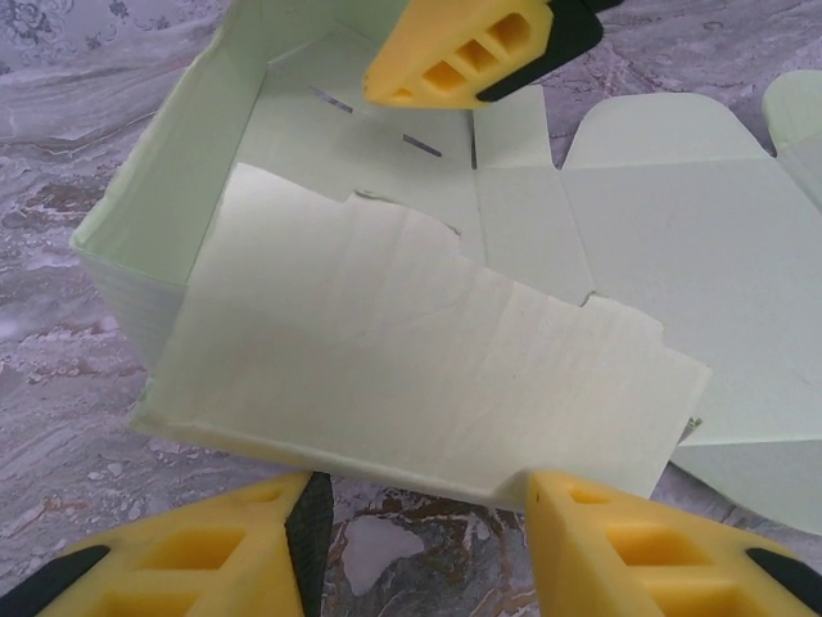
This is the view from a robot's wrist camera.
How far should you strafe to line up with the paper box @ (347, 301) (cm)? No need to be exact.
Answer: Left by 1 cm
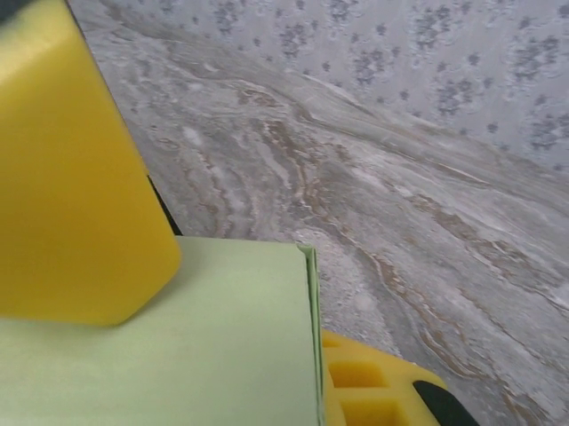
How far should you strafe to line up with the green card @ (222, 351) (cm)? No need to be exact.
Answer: Left by 1 cm
